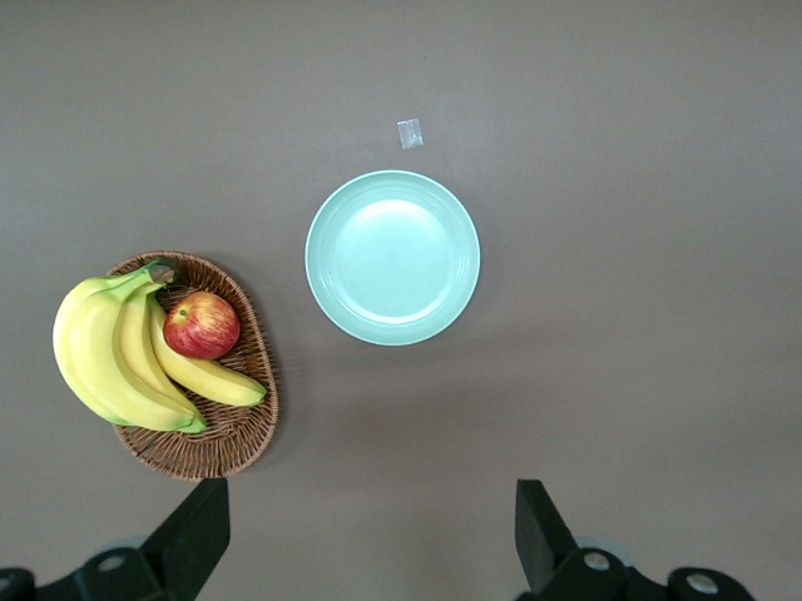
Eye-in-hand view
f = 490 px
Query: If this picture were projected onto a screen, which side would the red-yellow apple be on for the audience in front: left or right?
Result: Left.
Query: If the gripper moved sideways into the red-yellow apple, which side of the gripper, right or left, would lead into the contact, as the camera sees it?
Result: Left.
